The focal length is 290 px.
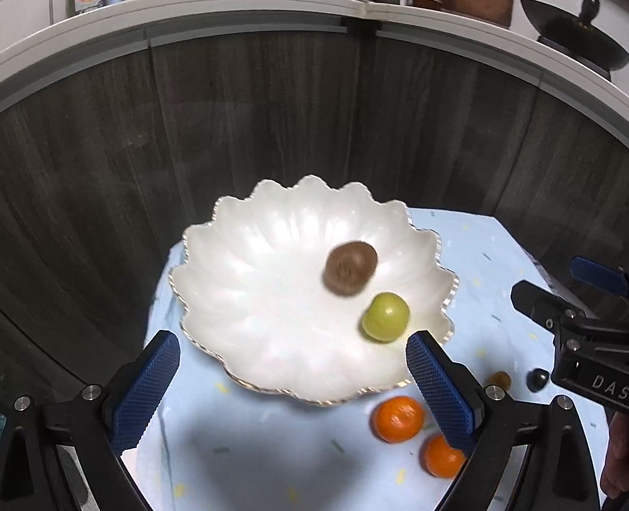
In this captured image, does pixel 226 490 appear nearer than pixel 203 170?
Yes

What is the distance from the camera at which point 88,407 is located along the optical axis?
5.2cm

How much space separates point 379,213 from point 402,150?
310mm

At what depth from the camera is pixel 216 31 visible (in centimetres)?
30.4

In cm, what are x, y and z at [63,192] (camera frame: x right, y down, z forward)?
(-34.5, -8.8, 27.4)

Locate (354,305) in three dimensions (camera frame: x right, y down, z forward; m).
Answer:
(0.045, 0.056, 0.316)

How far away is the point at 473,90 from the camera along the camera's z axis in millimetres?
394

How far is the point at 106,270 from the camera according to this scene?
394 mm

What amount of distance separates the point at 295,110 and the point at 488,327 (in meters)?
0.493

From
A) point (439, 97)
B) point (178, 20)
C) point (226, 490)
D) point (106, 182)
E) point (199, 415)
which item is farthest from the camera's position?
point (439, 97)

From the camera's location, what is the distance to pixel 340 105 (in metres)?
0.582

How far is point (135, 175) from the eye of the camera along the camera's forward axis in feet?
1.160

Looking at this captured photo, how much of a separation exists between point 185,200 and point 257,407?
361 mm

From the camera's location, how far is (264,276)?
33.5 centimetres

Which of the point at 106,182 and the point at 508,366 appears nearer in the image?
the point at 508,366

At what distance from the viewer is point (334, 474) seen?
19.3 cm

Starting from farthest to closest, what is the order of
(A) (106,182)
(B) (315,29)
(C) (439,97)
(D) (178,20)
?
(C) (439,97)
(B) (315,29)
(A) (106,182)
(D) (178,20)

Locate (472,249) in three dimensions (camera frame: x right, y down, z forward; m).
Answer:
(0.249, -0.009, 0.400)

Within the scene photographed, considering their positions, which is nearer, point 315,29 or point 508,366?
point 508,366

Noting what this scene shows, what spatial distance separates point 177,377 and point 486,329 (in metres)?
0.354

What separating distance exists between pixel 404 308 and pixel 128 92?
425mm

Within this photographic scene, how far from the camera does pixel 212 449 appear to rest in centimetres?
19.7

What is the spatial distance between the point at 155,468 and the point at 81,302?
1.185 ft
